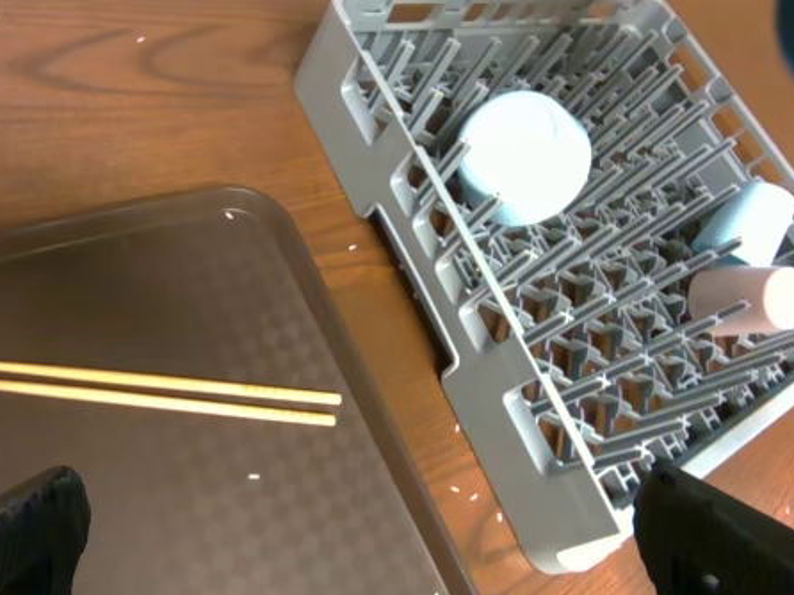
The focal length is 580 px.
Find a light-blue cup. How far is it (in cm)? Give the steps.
Pixel: (741, 221)
Endpoints: (720, 209), (781, 241)
Size in pixels = √((781 − 720)² + (241 − 209)²) = 69 px
True size ≈ 6.7 cm
Depth = focal length × true size / size in pixels = 580 × 6.7 / 69 = 56.3 cm
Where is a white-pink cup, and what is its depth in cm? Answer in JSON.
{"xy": [753, 296], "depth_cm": 52.6}
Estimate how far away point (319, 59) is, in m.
0.505
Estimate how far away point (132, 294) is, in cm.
40.2
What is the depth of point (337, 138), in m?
0.508
